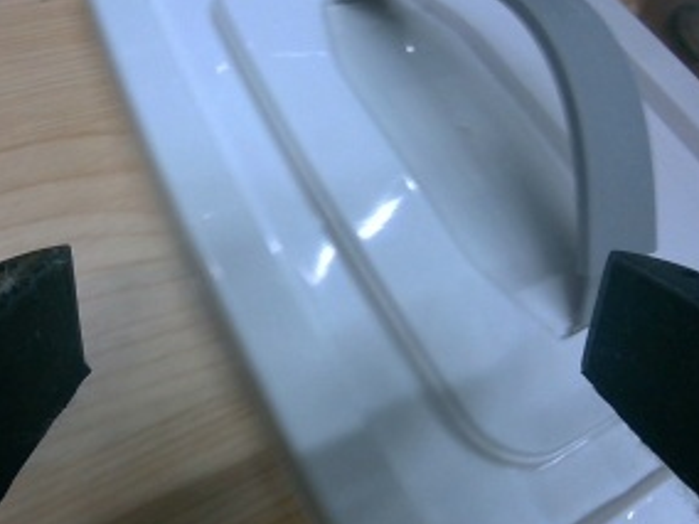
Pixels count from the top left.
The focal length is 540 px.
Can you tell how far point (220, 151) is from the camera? Approximately 149 millimeters
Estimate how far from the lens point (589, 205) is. Approximately 128 millimeters
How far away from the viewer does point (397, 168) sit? Approximately 161 millimeters
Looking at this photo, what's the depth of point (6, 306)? Approximately 63 millimeters
